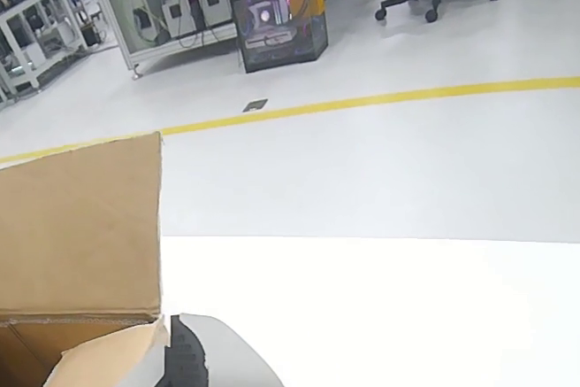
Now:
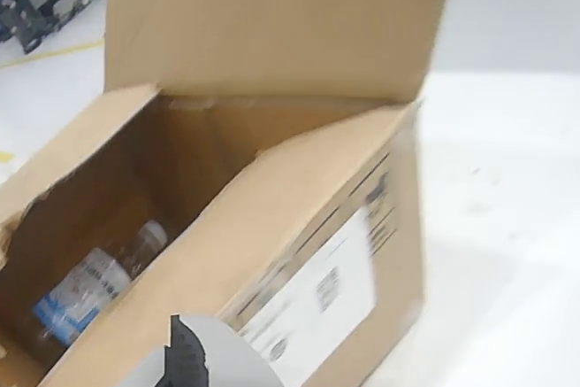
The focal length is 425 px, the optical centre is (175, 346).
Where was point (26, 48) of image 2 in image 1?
out of view
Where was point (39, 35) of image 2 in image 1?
out of view
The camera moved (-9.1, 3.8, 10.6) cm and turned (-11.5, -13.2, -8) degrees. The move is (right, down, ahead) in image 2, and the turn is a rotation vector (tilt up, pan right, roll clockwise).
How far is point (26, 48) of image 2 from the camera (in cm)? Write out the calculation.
Same point in image 1: out of view, so can't triangulate
Estimated depth ≈ 454.0 cm
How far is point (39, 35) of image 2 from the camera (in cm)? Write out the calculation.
Same point in image 1: out of view, so can't triangulate
Estimated depth ≈ 453.6 cm
